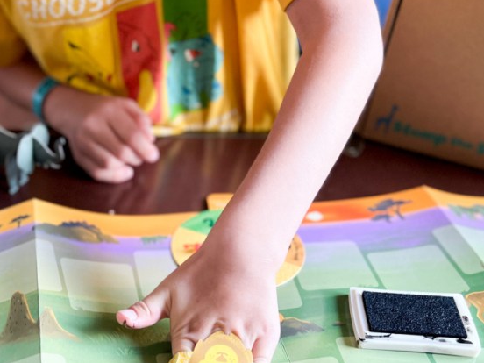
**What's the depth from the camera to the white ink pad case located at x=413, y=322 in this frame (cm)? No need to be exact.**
about 62 centimetres

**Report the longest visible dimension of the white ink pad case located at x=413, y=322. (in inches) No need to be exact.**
about 3 inches

